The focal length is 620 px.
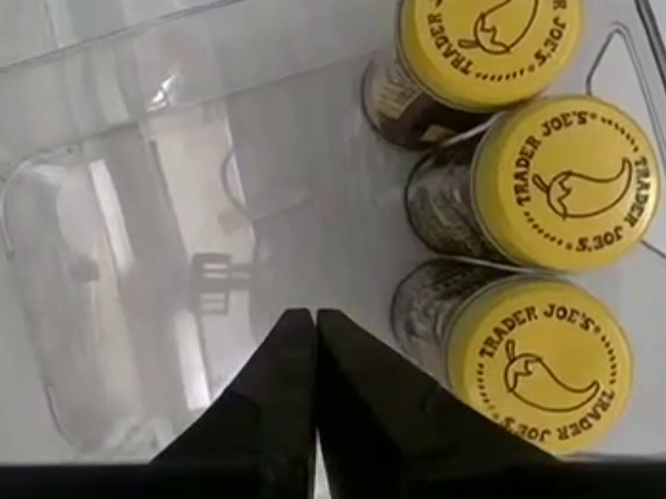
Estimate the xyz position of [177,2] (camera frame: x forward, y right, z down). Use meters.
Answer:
(0.278, -0.073, -0.116)

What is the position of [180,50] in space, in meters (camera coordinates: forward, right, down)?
(0.278, -0.071, -0.093)

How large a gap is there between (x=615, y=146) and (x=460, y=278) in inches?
2.60

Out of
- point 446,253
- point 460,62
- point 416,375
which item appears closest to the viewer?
point 416,375

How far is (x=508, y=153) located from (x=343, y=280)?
0.127 metres

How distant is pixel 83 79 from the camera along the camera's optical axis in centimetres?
27.5

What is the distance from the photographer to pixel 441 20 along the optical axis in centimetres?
17.3

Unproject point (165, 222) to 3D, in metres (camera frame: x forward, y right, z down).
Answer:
(0.280, -0.078, -0.013)

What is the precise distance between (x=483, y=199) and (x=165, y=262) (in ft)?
0.514

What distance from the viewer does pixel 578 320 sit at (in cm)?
17.8

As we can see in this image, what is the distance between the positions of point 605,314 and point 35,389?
0.239 m

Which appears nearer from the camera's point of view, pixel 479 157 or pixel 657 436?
pixel 479 157

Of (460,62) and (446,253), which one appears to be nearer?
(460,62)

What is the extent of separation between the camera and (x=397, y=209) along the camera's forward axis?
11.36 inches

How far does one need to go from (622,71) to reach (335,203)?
14.4 centimetres

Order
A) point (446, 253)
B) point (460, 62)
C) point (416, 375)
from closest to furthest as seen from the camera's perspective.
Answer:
point (416, 375), point (460, 62), point (446, 253)

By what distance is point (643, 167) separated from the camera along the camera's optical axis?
7.10 inches

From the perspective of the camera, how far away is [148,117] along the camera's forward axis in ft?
0.912

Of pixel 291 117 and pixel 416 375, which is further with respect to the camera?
pixel 291 117

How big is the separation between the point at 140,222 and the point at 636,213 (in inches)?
7.81

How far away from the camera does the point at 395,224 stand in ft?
0.947

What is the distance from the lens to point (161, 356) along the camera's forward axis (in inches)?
11.06

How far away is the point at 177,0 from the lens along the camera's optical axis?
0.911 feet
